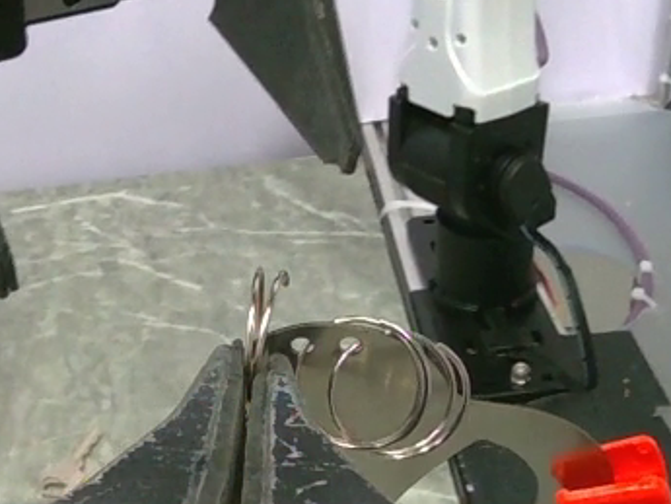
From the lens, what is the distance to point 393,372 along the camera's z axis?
0.15 metres

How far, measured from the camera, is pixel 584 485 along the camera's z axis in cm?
16.4

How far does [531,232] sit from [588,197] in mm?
191

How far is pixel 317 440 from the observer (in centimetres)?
10.0

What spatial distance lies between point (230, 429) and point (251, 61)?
0.16 metres

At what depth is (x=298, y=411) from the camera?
0.11 meters

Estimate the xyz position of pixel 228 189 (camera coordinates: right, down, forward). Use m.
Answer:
(-0.093, -0.053, 0.723)

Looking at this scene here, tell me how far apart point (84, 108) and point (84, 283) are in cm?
21.2

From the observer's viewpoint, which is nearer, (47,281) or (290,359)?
(290,359)

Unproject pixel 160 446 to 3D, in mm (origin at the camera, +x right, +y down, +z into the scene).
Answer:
(-21, 23, 97)

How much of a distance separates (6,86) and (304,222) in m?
0.30

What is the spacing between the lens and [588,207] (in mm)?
650

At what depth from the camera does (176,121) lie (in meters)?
0.78

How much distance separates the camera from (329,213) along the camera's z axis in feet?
2.22

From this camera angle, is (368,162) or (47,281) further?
(368,162)

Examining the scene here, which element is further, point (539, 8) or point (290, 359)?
point (539, 8)

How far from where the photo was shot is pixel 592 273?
1.896 feet

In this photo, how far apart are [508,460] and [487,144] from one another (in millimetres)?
167

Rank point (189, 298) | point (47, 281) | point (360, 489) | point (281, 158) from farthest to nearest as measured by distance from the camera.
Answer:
point (281, 158), point (47, 281), point (189, 298), point (360, 489)

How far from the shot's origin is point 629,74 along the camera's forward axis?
803mm

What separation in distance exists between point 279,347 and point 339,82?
95mm

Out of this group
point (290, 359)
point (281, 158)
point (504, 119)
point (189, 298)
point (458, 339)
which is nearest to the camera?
point (290, 359)

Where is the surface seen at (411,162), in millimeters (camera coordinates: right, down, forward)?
(43, -51, 488)
